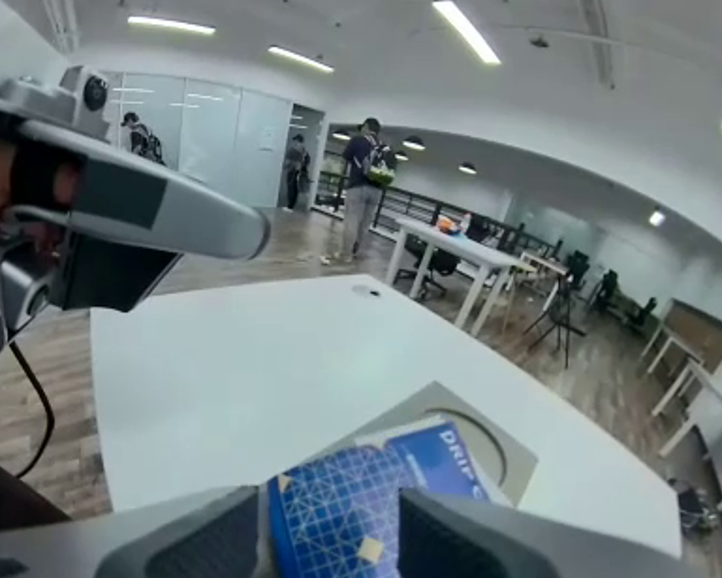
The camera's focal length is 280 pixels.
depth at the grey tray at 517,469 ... 0.17 meters.
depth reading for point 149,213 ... 0.09 meters.
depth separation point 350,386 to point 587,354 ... 2.70 meters.
